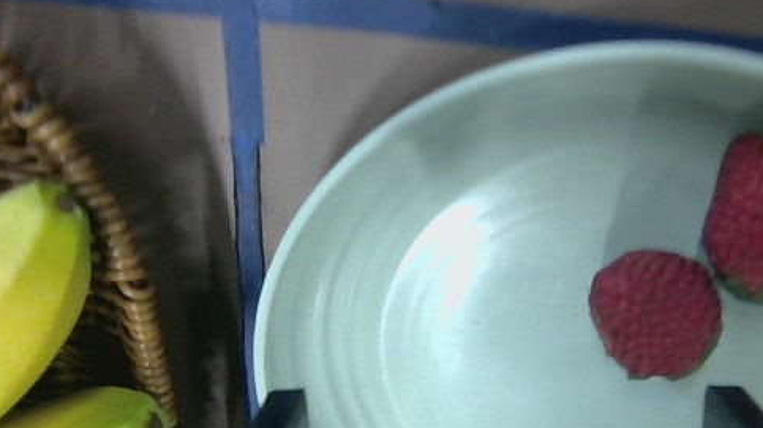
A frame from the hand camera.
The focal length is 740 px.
Input: gripper-frame offset to the blue tape near (x=373, y=10)? In metres, please. Answer in JSON. Positive means left and up and forward.
Output: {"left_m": 0.031, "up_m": 0.086, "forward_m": 0.037}
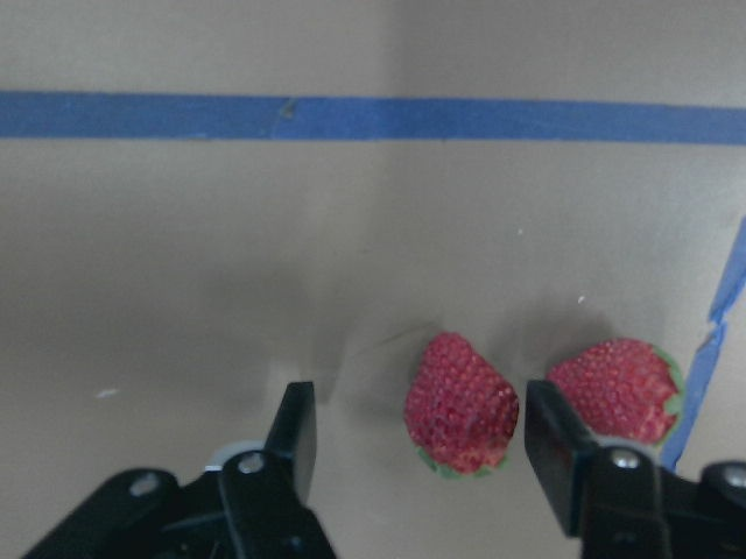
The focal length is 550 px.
Input: gripper-frame offset to the blue tape near (x=29, y=113)? In metres, please. Answer in JSON. Count left and up and forward as positive.
Output: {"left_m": 0.086, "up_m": 0.081, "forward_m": -0.029}
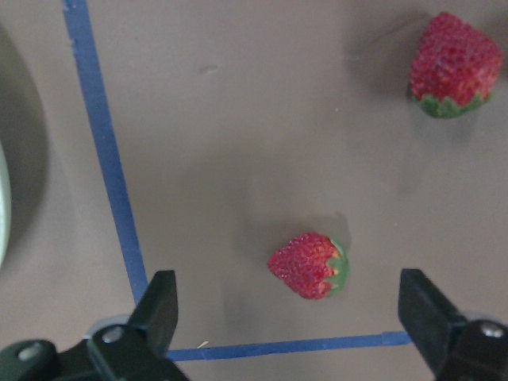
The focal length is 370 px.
Input: gripper-frame offset to the blue tape near (x=76, y=15)? In metres, please. Answer in JSON. Positive means left and up and forward.
Output: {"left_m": 0.083, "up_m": 0.107, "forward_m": 0.006}
